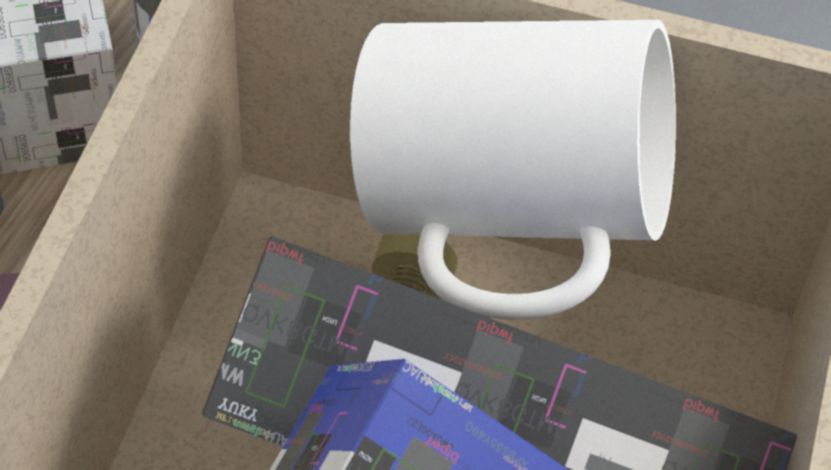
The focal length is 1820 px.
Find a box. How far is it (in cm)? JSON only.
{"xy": [475, 360], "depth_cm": 67.6}
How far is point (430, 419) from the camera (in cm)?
58.1
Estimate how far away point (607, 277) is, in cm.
87.3
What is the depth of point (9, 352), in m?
0.639
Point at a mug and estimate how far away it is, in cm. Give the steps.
Pixel: (515, 142)
Edge pixels: (512, 21), (515, 319)
Size in the image = sqrt((515 - 512)^2 + (319 - 21)^2) = 298 px
Real size: about 11.7 cm
Distance = focal length * real size / size in the image = 1820 * 11.7 / 298 = 71.5 cm
